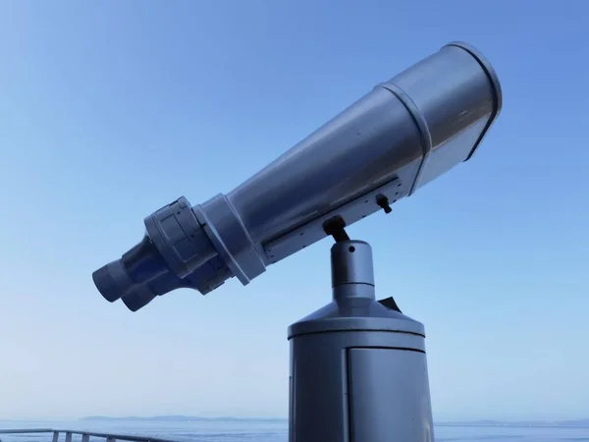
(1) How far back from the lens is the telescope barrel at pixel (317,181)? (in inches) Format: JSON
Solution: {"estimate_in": 36.0}
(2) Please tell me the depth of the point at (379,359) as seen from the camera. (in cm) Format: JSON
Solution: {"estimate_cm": 81.7}
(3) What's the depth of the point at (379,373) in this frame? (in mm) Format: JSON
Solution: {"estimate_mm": 811}
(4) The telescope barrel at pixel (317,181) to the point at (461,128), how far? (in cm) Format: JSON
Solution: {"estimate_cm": 22.6}
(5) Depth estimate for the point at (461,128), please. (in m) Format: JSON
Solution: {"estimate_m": 0.925}
